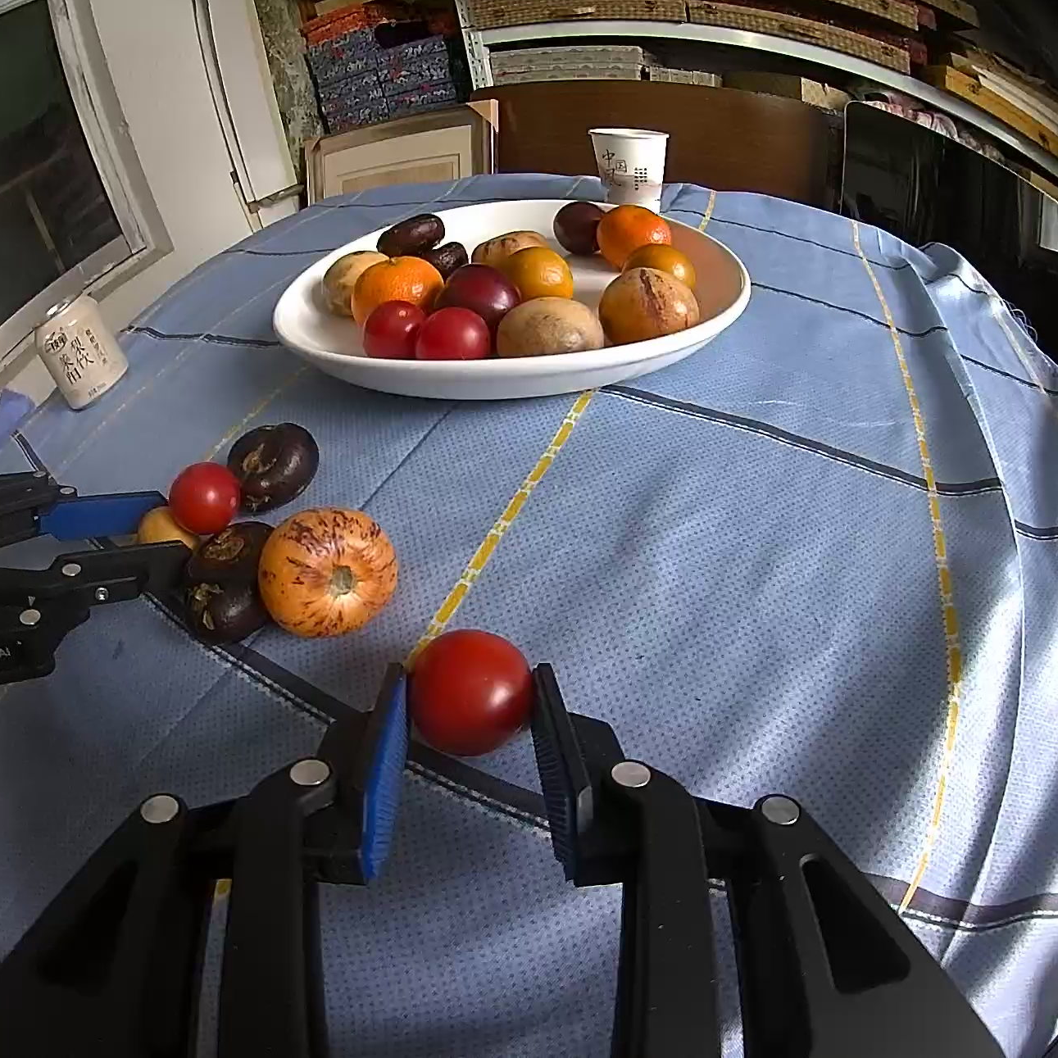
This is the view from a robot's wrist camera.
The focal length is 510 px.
The photo shows the red tomato at column 470, row 692, relative to the white bowl at column 731, row 309, on the left.
toward the white bowl at column 731, row 309, the camera-relative depth direction for the red tomato at column 470, row 692: farther
Sliding the red tomato at column 470, row 692 over to the white bowl at column 731, row 309 would move it in the image in this vertical direction: up.
